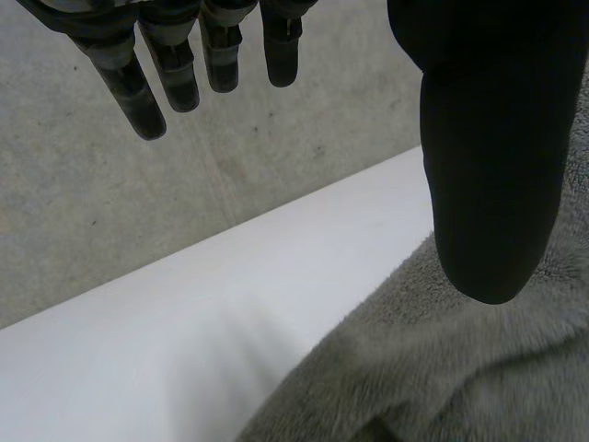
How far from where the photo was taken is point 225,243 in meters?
0.604

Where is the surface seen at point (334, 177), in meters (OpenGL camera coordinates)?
(0.080, 0.096, -0.743)

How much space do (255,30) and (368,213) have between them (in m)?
0.367

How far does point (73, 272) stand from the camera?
571 millimetres

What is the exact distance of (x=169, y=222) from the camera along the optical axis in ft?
2.035

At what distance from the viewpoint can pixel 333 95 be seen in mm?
706

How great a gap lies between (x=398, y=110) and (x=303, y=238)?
42.0 cm

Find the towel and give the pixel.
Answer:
(442, 369)

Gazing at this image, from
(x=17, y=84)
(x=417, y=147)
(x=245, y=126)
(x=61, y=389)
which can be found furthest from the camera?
(x=417, y=147)

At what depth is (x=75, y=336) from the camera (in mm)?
457

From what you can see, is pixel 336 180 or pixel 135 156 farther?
pixel 336 180

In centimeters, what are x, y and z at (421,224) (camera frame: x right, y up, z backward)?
(16.9, 0.0, -48.1)

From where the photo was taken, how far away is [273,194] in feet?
2.278

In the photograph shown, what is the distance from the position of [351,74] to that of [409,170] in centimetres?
22.3

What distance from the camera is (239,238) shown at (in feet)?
1.994

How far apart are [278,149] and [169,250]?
0.268 metres

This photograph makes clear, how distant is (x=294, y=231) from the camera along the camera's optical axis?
56.8 cm

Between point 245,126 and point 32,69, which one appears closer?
point 32,69
